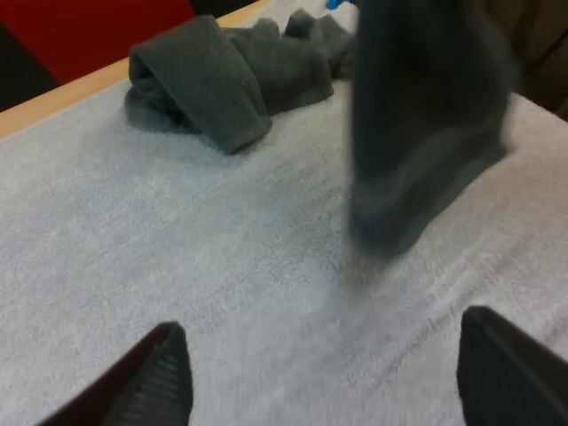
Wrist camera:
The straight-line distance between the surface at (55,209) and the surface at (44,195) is 2.0 cm.
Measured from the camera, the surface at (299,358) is 38.9 cm away.
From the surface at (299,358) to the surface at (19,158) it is 32.3 cm.
